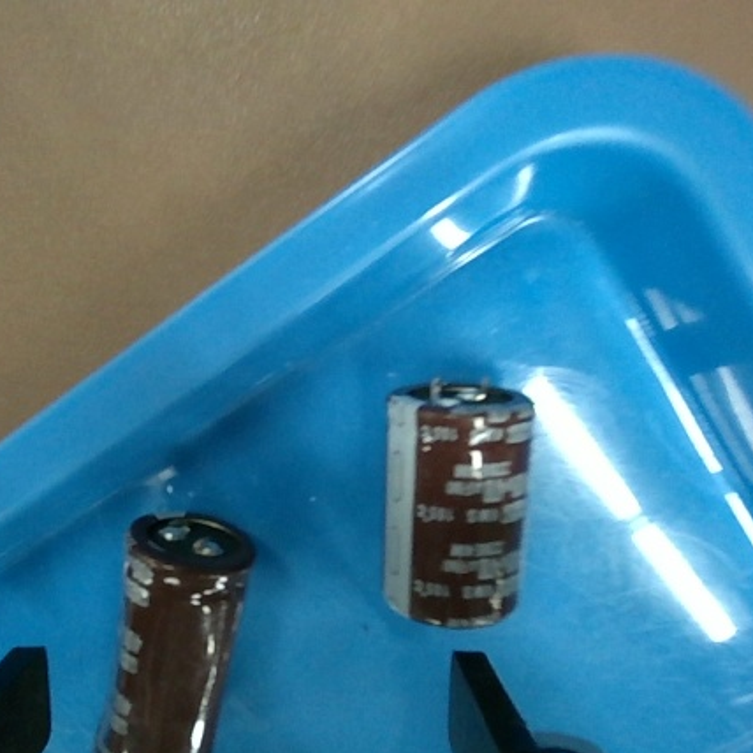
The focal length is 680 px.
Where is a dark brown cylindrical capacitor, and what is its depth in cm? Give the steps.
Pixel: (187, 562)
Opposite edges: (119, 648), (227, 664)
Size in pixels = sqrt((227 - 119)**2 + (664 - 648)**2) = 109 px
True size ~ 2.5 cm
Depth = focal length * true size / size in pixels = 680 * 2.5 / 109 = 15.6 cm
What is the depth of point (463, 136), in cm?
11.4
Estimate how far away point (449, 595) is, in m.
0.136
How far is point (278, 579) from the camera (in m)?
0.170
